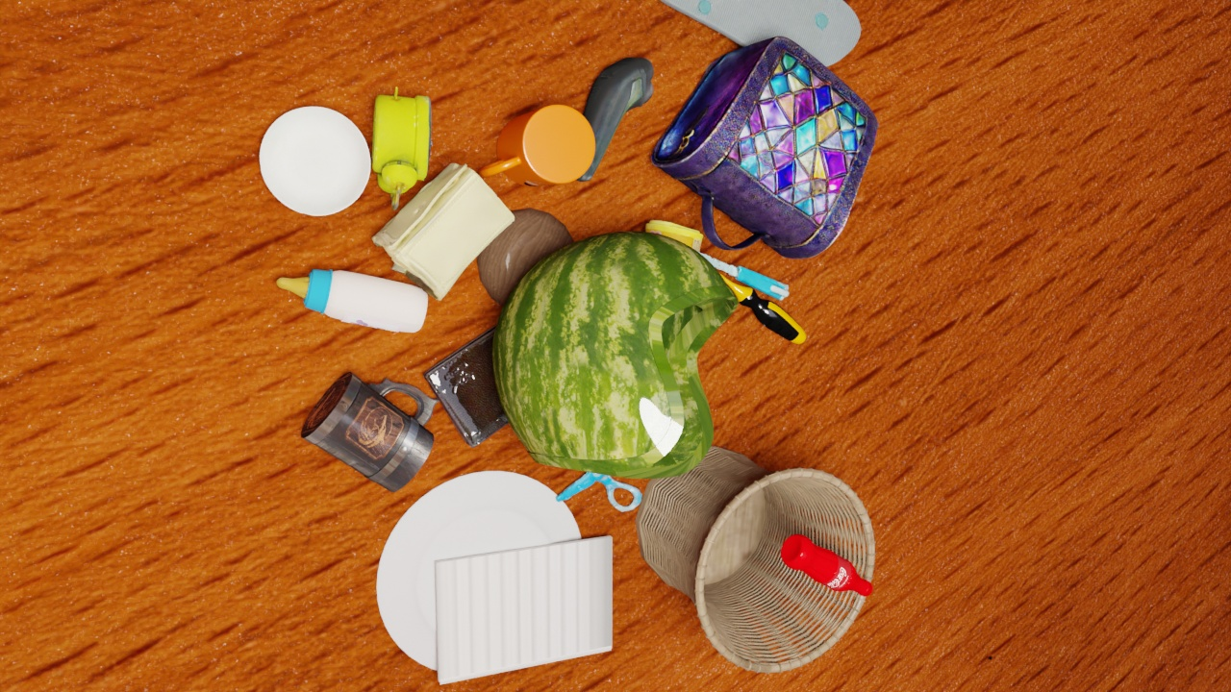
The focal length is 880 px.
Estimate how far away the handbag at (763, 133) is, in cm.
100.9
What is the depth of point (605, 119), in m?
0.949
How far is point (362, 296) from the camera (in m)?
0.866
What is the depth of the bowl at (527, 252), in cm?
97.0
